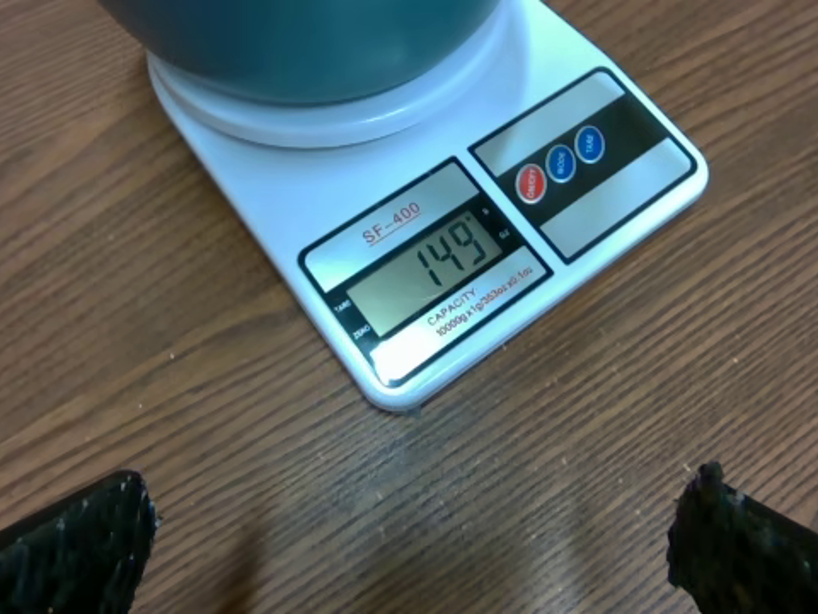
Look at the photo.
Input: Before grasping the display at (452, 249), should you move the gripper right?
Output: Yep.
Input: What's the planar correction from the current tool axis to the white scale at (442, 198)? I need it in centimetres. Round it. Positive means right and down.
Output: 1, -2
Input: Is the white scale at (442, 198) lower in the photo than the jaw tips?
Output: Nope.
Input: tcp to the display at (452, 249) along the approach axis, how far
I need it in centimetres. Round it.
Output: 10
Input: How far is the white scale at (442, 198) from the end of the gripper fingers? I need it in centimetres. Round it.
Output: 12
